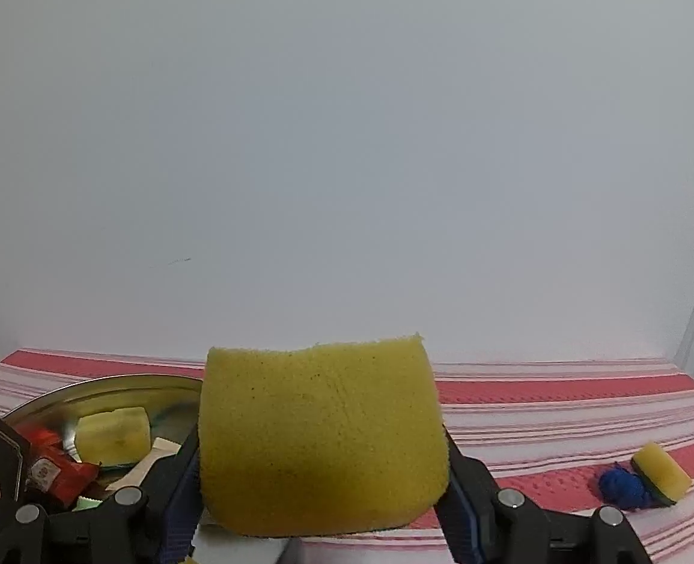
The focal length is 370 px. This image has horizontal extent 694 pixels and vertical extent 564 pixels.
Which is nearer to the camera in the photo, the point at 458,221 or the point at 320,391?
the point at 320,391

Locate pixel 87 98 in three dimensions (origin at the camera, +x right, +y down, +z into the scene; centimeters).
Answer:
(-33.6, -26.2, 37.0)

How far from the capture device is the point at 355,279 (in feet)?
1.446

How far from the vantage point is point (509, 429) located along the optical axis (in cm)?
33.5

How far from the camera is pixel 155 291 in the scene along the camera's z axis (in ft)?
1.440

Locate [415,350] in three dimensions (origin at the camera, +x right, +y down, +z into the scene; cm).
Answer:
(1.8, 1.8, 9.8)

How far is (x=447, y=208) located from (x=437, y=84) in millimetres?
147

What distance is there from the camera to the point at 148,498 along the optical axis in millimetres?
65

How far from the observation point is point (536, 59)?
36.4 cm

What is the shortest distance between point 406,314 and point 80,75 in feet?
1.806

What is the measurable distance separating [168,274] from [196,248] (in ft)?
0.170

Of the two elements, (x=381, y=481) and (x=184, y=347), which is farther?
(x=184, y=347)

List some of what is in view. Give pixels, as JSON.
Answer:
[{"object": "small yellow sponge", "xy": [664, 472]}]

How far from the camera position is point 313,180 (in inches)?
16.17

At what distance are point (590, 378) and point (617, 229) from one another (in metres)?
0.213

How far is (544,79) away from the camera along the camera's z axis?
37.1 centimetres

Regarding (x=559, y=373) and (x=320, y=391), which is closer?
(x=320, y=391)

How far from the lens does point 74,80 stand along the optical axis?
14.17 inches
